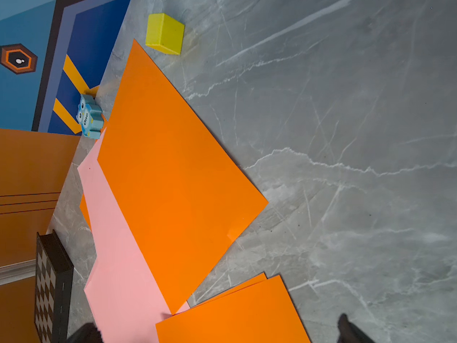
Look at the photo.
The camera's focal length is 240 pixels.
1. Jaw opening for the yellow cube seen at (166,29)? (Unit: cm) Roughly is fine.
4 centimetres
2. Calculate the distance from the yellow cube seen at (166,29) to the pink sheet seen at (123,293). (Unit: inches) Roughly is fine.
15 inches
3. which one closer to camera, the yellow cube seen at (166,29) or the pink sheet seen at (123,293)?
the yellow cube
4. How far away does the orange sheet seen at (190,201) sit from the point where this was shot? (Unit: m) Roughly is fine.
0.29 metres
